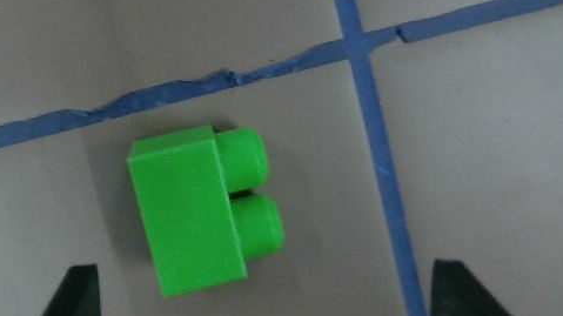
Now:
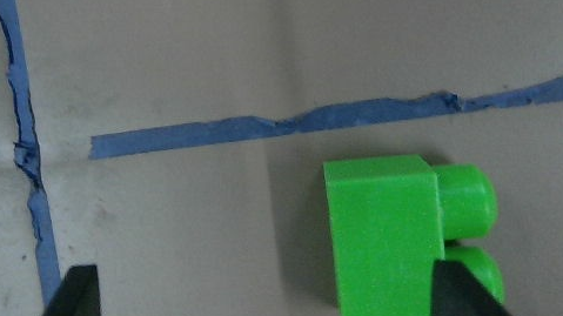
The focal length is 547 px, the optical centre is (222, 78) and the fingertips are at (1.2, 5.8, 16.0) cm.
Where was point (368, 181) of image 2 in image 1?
[160, 153]
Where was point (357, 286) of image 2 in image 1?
[165, 240]
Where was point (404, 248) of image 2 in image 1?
[197, 203]
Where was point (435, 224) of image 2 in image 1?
[218, 181]
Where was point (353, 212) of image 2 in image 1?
[152, 180]
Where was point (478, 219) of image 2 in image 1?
[252, 171]
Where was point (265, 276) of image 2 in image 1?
[97, 247]
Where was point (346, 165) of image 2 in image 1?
[150, 141]
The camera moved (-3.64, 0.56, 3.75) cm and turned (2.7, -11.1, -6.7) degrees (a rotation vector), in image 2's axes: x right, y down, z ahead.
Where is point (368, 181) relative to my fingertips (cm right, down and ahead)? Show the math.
Match in image 1: (160, 153)
Lens distortion: small
Corrected for the turn = (160, 153) rotated by (-2.7, 11.1, 6.7) degrees = (256, 177)
Parallax in x = 256 - 368 = -112 px
Pixels from centre = 256 - 222 = 34 px
Depth = (focal length · move right - pixels from centre · move ahead) / parallax = (547 · (-3.64) - 34 · 3.75) / (-112) = (-1991.08 - 127.5) / (-112) = -2118.58 / (-112) = 18.9 cm
Right of the camera = (x - centre x) · depth / focal length = (368 - 222) · 18.9 / 547 = 5.0 cm
Down from the camera = (y - centre y) · depth / focal length = (181 - 78) · 18.9 / 547 = 3.6 cm
From the fingertips = (right, down, depth) - fingertips = (5.0, 3.6, 18.9) - (1.2, 5.8, 16.0) = (3.8, -2.2, 2.9) cm
If I closed now, would that point be between the fingertips? no
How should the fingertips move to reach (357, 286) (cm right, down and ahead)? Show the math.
Match in image 1: (165, 240)
Lens distortion: small
Corrected for the turn = (165, 240) rotated by (-2.7, 11.1, 6.7) degrees = (251, 266)
Parallax in x = 251 - 357 = -106 px
Pixels from centre = 251 - 222 = 29 px
Depth = (focal length · move right - pixels from centre · move ahead) / parallax = (547 · (-3.64) - 29 · 3.75) / (-106) = (-1991.08 - 108.75) / (-106) = -2099.83 / (-106) = 19.8 cm
Right of the camera = (x - centre x) · depth / focal length = (357 - 222) · 19.8 / 547 = 4.9 cm
Down from the camera = (y - centre y) · depth / focal length = (286 - 78) · 19.8 / 547 = 7.5 cm
From the fingertips = (right, down, depth) - fingertips = (4.9, 7.5, 19.8) - (1.2, 5.8, 16.0) = (3.7, 1.7, 3.8) cm
If I closed now, would that point be between the fingertips? no
